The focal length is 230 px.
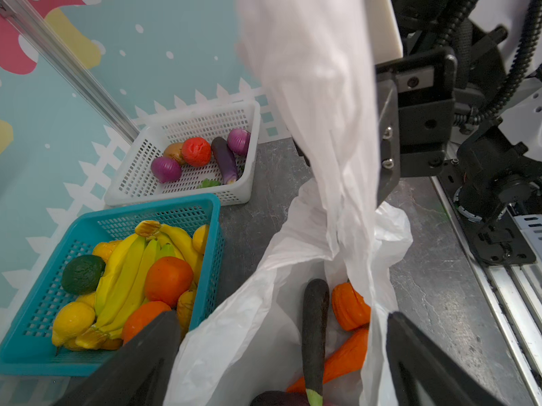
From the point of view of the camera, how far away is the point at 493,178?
0.973 ft

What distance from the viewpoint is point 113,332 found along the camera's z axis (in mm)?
388

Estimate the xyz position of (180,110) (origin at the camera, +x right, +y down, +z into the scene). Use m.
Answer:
(-0.242, -0.235, 0.616)

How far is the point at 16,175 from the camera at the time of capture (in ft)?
1.435

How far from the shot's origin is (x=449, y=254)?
1.182 feet

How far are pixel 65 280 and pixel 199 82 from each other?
0.465 meters

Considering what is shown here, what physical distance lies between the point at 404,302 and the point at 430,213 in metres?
0.162

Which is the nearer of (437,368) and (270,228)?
(437,368)

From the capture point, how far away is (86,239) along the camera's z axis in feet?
1.699

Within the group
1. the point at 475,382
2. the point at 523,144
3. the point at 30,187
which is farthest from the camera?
the point at 30,187

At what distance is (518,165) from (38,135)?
0.809m

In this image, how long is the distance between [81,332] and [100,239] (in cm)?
19.3

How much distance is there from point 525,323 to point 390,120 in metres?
0.382

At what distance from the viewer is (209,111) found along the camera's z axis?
0.599 m

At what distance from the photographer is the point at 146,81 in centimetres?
55.9

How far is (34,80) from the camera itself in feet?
1.556

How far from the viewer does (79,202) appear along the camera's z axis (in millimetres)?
534

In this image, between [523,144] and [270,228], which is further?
[270,228]

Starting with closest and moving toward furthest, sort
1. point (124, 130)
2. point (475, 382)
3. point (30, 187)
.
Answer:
1. point (475, 382)
2. point (30, 187)
3. point (124, 130)

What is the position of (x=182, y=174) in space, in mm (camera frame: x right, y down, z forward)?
(-247, -76, 647)

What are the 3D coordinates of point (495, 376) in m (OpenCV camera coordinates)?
(0.281, 0.203, 0.278)

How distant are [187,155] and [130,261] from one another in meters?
0.265

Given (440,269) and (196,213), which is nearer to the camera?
(440,269)
